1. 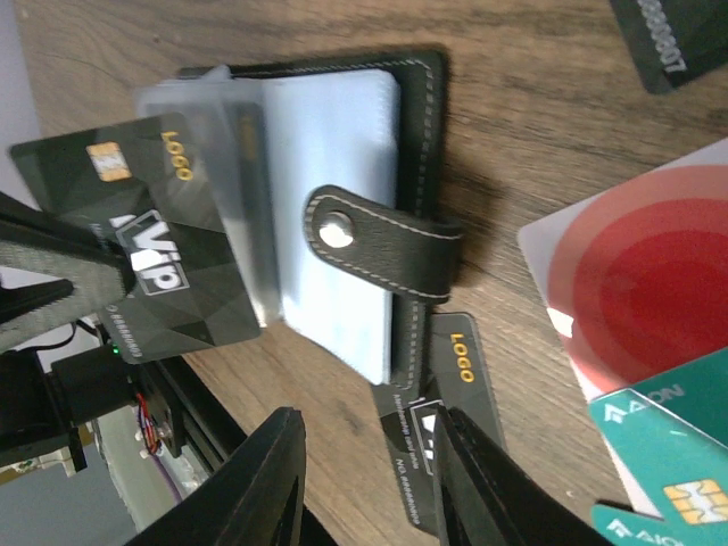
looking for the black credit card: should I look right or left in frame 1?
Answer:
Left.
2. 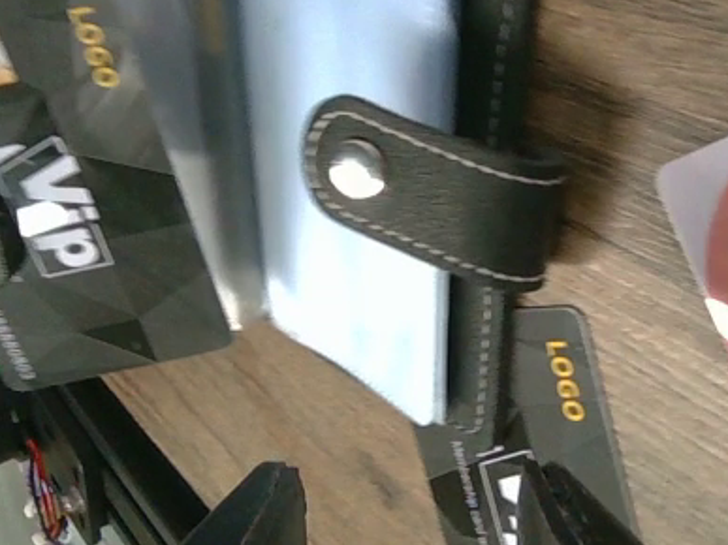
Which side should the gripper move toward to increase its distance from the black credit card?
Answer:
Right.
